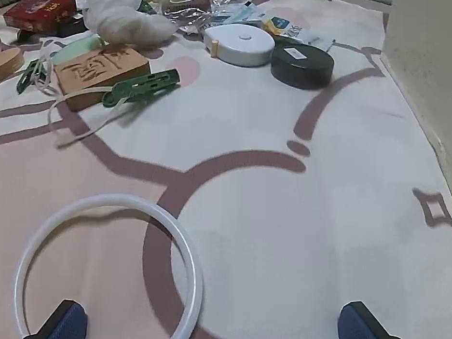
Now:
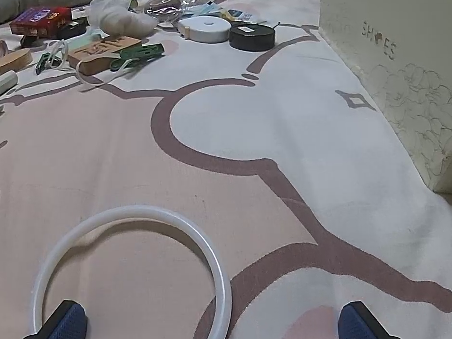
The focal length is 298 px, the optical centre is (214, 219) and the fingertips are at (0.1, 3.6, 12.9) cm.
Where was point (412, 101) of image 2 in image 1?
out of view
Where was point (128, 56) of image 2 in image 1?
[124, 92]
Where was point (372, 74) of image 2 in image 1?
out of view
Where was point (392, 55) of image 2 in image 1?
out of view
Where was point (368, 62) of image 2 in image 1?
out of view
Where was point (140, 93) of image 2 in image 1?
[136, 167]
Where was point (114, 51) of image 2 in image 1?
[108, 78]
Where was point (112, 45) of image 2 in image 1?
[111, 63]
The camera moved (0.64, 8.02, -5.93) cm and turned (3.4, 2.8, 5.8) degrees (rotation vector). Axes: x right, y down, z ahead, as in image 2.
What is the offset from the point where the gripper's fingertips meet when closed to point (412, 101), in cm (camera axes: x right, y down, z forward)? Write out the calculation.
Same point in image 1: out of view, so can't triangulate
Estimated depth ≈ 15.2 cm
Right of the camera ≈ 12.9 cm
Down from the camera ≈ -7.7 cm
From the fingertips = (right, down, depth) - fingertips = (12.9, -7.7, 15.2) - (0.1, 3.6, 12.9) = (12.8, -11.3, 2.3) cm
Between the fingers? no
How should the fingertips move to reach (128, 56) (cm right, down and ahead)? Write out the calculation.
Same point in image 1: (124, 92)
Lens distortion: too large to triangulate
Estimated depth ≈ 23.0 cm
Right of the camera ≈ -7.8 cm
Down from the camera ≈ -14.6 cm
From the fingertips = (right, down, depth) - fingertips = (-7.8, -14.6, 23.0) - (0.1, 3.6, 12.9) = (-7.9, -18.2, 10.1) cm
Between the fingers? no
